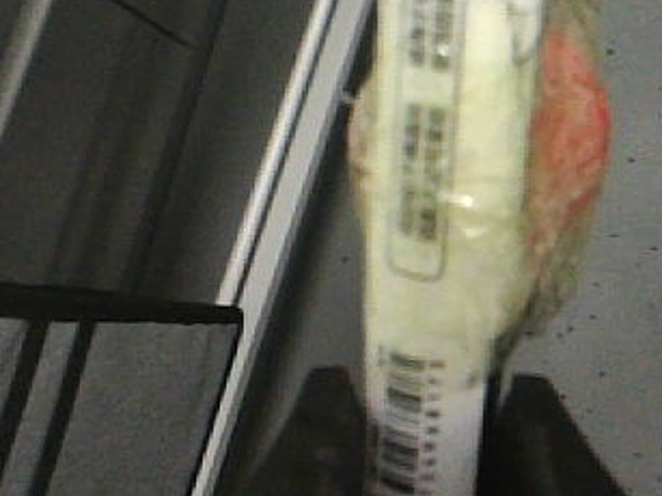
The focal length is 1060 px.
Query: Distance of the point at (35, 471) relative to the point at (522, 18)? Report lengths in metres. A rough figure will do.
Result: 0.42 m
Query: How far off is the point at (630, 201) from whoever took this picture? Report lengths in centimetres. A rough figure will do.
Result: 99 cm
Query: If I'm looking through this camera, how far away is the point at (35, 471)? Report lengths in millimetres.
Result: 475 mm
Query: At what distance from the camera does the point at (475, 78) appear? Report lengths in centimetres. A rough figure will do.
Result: 10 cm
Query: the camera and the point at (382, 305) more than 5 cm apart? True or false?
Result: true
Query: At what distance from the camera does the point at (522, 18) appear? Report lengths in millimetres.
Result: 96 mm
